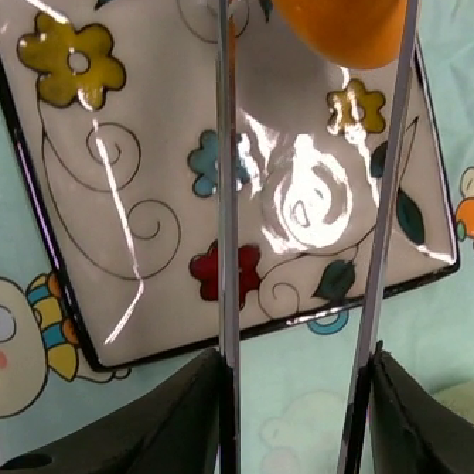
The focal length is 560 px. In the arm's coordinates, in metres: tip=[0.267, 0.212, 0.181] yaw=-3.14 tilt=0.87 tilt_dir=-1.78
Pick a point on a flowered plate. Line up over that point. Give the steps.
Flowered plate: at (171, 123)
Going straight down, the gripper lands at: (241, 319)
Gap right in the image ≈ -0.036 m
Gap up in the image ≈ 0.102 m
Image right, in the arm's axes = (cos(yaw), sin(yaw)) = (cos(-3.14), sin(-3.14)) = (-1.000, -0.002)
Image up, in the arm's axes = (-sin(yaw), cos(yaw)) = (0.002, -1.000)
Move = gap right · image right + gap up · image up = -0.036 · (-1.000, -0.002) + 0.102 · (0.002, -1.000) = (0.036, -0.102) m
New position = tip + move = (0.267, 0.212) + (0.036, -0.102) = (0.303, 0.110) m
Length of the move = √(0.036² + (-0.102)²) = 0.108 m
Lined up before the move (within 0.02 m)? 0.108 ≥ 0.02, so no
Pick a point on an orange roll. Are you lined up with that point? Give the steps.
Orange roll: at (341, 3)
Going straight down, the gripper lands at: (241, 319)
Gap right in the image ≈ 0.026 m
Gap up in the image ≈ 0.123 m
Image right, in the arm's axes = (cos(yaw), sin(yaw)) = (cos(-3.14), sin(-3.14)) = (-1.000, -0.002)
Image up, in the arm's axes = (-sin(yaw), cos(yaw)) = (0.002, -1.000)
Move = gap right · image right + gap up · image up = 0.026 · (-1.000, -0.002) + 0.123 · (0.002, -1.000) = (-0.026, -0.123) m
New position = tip + move = (0.267, 0.212) + (-0.026, -0.123) = (0.241, 0.089) m
Length of the move = √((-0.026)² + (-0.123)²) = 0.126 m
Lined up (within 0.02 m)? 0.126 ≥ 0.02, so no
